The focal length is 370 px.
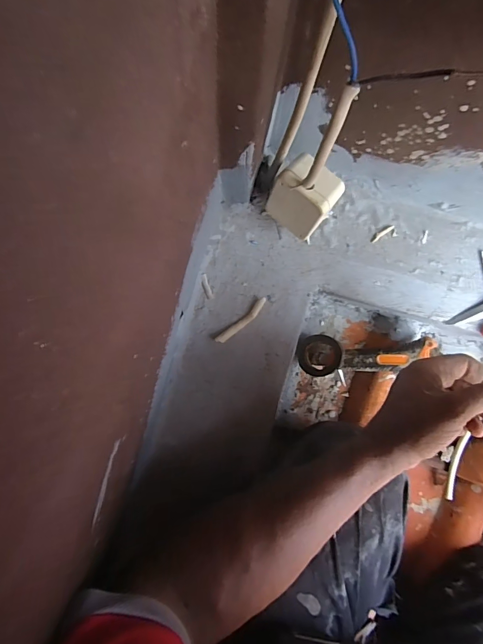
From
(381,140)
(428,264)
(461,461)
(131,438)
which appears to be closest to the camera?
(131,438)

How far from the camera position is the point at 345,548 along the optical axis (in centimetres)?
35.3

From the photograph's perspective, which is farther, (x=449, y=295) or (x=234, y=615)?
(x=449, y=295)

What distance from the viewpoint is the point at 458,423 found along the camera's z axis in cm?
30.7

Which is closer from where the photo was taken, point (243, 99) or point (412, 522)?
point (243, 99)

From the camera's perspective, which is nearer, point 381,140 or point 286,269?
point 381,140

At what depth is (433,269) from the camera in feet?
1.42

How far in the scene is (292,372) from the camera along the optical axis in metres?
0.52

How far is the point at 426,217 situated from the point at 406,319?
131mm

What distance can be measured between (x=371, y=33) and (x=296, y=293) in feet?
0.82

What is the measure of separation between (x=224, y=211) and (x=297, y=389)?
266mm

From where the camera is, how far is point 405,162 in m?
0.36

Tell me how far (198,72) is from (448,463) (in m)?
0.56

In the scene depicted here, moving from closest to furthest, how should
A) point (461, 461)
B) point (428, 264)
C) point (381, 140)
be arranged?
point (381, 140) < point (428, 264) < point (461, 461)

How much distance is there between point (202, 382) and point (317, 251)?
0.679 feet

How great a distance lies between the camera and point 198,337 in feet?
1.41

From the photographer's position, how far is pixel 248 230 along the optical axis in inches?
16.49

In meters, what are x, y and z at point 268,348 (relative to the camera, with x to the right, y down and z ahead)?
(0.032, 0.032, 0.442)

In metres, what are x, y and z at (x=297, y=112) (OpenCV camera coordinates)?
(0.044, -0.163, 0.285)

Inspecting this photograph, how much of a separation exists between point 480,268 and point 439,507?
0.35m

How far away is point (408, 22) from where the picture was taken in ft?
0.75

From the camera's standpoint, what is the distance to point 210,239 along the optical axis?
405 millimetres

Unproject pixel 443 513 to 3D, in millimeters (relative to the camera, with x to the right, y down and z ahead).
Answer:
(294, 279, 534)
